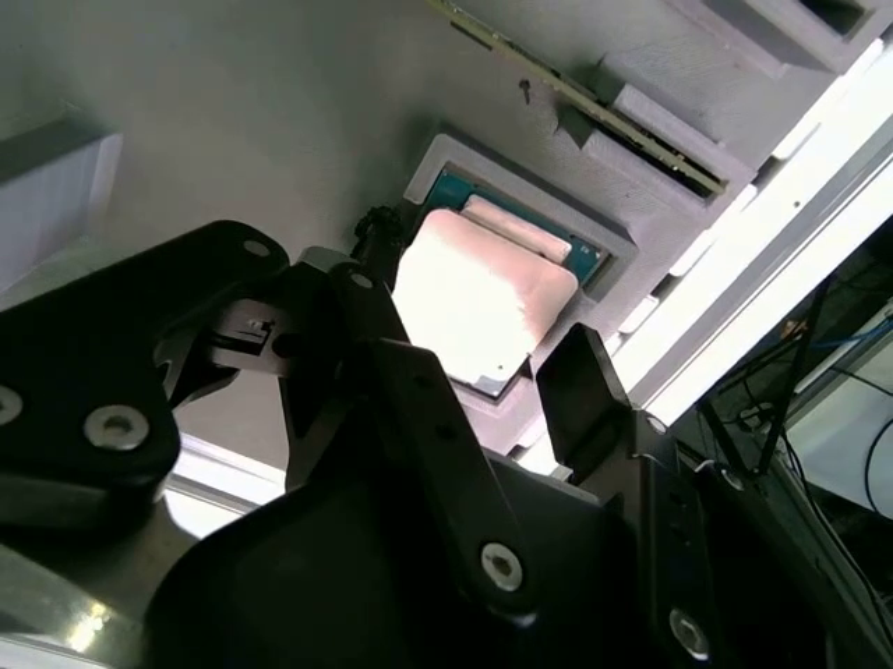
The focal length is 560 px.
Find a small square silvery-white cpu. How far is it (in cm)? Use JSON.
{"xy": [482, 287], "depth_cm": 13.9}
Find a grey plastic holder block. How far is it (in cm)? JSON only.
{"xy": [441, 152], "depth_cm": 12.4}
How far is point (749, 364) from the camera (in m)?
1.063
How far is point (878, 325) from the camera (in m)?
0.855
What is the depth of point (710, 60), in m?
0.124
